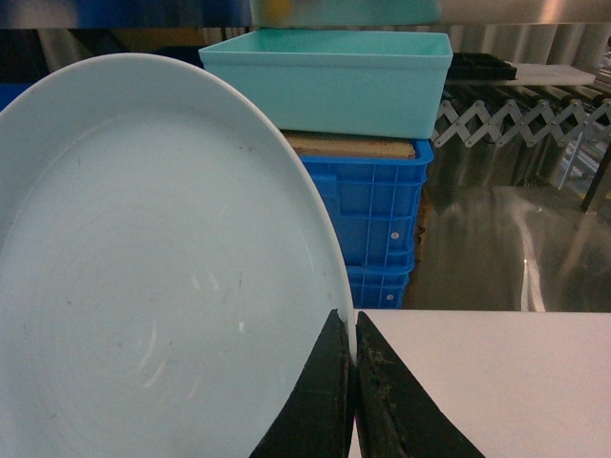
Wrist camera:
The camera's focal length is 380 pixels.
**the depth at the folding roller conveyor at <516, 118>?**
111.9 centimetres.

**What is the depth value of the spot at <401, 103>?**
47.7 centimetres.

**Please tell me the depth of the spot at <302, 295> as seen from the camera.**
10.8 centimetres.

**quick q: the spot at <346, 174> under 20 centimetres from the cam? Answer yes or no.**
No.

**Depth of the spot at <405, 275> minus depth of the spot at <423, 177>?**
7.3 centimetres.

